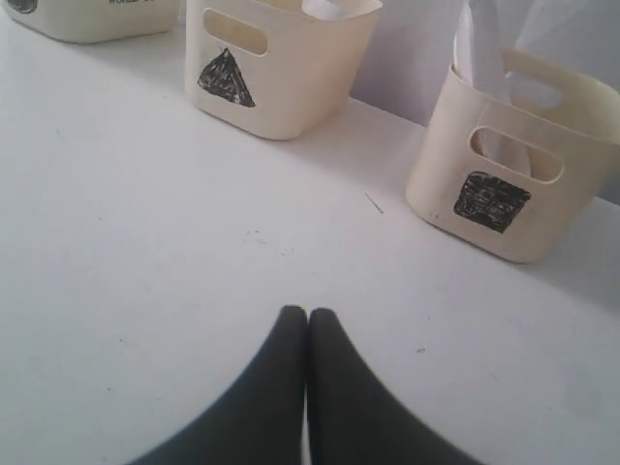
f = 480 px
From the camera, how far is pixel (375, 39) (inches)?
Approximately 29.6 in

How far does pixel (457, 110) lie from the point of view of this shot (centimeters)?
Approximately 42.6 cm

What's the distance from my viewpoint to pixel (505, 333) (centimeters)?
Approximately 39.0 cm

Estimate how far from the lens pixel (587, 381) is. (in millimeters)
Approximately 367 mm

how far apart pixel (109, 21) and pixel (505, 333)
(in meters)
Approximately 0.595 m

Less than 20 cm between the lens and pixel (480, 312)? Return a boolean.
False

